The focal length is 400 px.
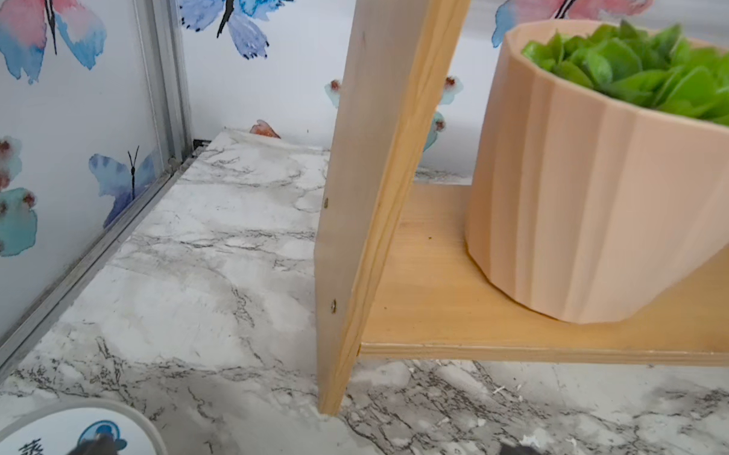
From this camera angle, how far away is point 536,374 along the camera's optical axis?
315 mm

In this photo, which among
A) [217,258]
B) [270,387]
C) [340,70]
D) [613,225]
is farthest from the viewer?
[340,70]

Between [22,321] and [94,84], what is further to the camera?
[94,84]

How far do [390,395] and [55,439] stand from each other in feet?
0.645

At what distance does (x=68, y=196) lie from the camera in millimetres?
355

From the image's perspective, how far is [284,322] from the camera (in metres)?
0.306

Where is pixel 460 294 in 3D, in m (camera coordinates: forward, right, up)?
(0.255, 0.055, -0.038)

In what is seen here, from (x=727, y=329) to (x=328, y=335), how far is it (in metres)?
0.232

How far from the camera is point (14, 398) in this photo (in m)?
0.225

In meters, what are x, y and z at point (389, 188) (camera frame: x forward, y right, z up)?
(0.158, 0.009, 0.014)

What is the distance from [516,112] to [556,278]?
8.2cm

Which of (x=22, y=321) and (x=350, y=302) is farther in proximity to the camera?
(x=22, y=321)

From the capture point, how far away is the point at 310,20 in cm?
43.2

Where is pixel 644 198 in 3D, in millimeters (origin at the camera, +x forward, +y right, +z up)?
(183, 111, 11)

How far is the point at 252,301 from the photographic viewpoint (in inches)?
12.41

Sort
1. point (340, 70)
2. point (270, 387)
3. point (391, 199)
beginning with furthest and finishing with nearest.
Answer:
point (340, 70)
point (270, 387)
point (391, 199)

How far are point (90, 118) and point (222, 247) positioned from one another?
0.184m

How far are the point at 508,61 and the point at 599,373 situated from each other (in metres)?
0.236

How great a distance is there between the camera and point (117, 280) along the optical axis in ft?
1.011

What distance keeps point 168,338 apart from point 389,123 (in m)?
0.225

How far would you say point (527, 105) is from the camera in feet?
0.644

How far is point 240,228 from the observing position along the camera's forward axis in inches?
14.94

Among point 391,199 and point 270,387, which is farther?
point 270,387
